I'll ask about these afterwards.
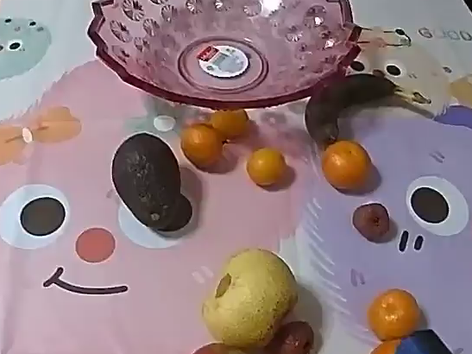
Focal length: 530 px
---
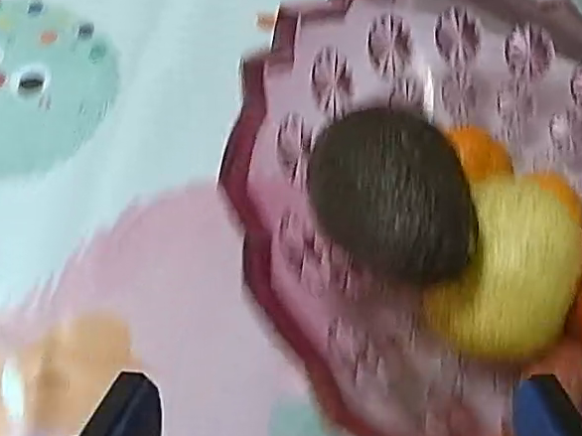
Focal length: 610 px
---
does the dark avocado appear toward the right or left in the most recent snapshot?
right
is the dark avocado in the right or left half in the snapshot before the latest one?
left
